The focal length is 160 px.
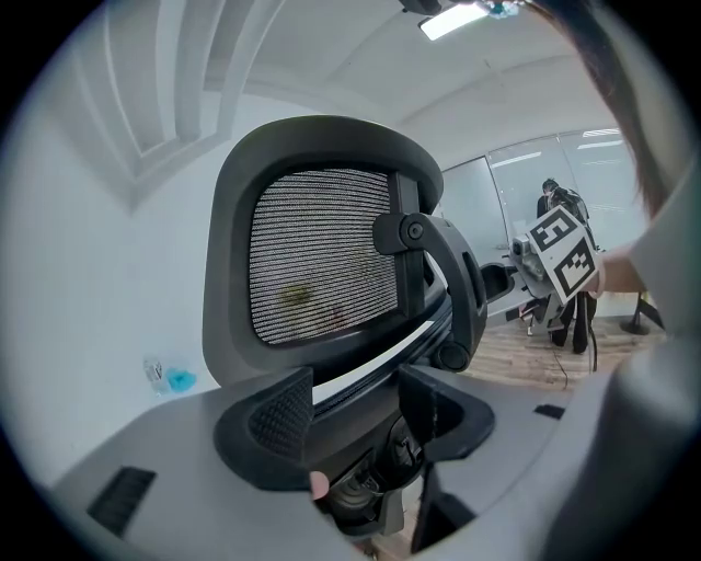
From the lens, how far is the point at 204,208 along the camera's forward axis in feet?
1.89

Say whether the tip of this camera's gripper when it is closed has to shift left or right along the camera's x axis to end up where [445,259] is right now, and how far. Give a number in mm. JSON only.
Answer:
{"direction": "right", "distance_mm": 54}

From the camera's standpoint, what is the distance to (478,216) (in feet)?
6.18

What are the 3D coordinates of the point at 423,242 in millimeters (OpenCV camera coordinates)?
(49, -26, 105)

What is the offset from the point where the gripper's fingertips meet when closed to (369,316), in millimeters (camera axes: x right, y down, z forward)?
(5, -28, 6)

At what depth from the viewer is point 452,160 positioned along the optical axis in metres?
1.81

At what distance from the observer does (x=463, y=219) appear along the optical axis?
203.7cm

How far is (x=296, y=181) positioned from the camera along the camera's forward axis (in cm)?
10.2

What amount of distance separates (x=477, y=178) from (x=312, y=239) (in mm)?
2740

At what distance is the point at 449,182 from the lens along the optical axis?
199.5 centimetres

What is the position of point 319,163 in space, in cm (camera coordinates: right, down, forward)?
(-2.1, -7.8, 9.5)

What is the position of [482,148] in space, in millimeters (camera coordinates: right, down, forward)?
(1711, -1739, 1462)

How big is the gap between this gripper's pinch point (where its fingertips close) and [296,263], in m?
0.08

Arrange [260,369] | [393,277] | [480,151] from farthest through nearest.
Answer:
[480,151]
[393,277]
[260,369]

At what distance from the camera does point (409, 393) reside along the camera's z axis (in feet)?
0.25

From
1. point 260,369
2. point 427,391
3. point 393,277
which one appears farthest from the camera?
point 393,277

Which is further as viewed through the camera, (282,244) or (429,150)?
(429,150)

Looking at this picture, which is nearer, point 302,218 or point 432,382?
point 432,382

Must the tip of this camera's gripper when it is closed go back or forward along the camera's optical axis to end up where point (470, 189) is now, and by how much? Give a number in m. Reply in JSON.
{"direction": "forward", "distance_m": 1.723}

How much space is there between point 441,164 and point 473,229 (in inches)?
41.36

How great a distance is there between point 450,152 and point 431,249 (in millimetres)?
2694

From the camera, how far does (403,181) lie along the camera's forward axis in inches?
4.53

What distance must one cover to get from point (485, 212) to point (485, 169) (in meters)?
0.59

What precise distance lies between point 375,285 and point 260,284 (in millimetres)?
78

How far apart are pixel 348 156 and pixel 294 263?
0.278 feet

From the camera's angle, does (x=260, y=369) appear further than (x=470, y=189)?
No

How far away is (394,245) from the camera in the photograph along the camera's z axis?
0.11 m
